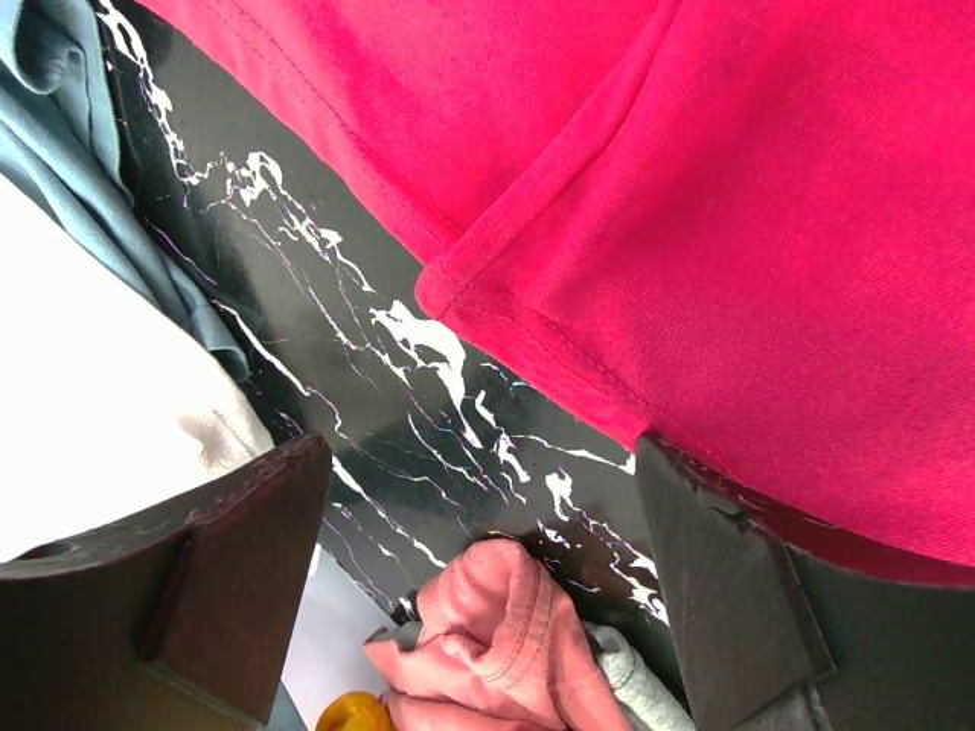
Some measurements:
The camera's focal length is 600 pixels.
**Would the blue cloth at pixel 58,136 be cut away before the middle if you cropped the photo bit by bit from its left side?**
Yes

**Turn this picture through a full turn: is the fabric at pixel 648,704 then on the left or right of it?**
Right

